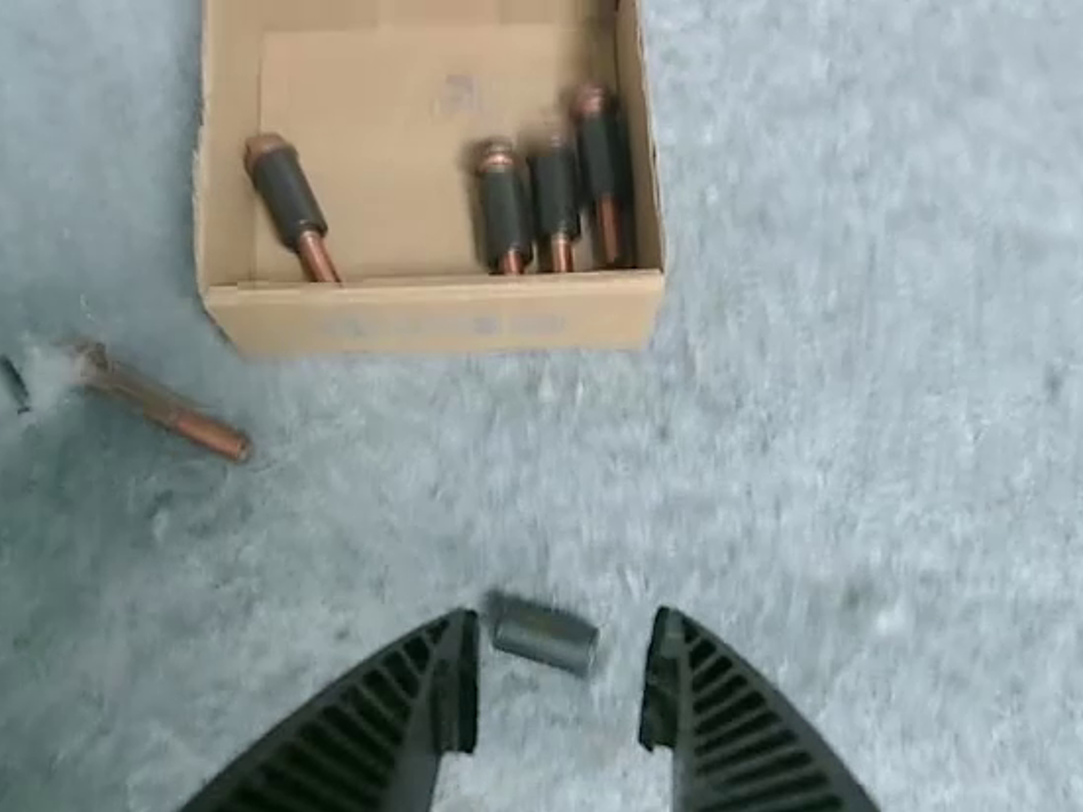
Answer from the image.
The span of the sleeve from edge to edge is 1.9 cm.
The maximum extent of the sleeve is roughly 4.2 cm.
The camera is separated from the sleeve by 29.7 cm.
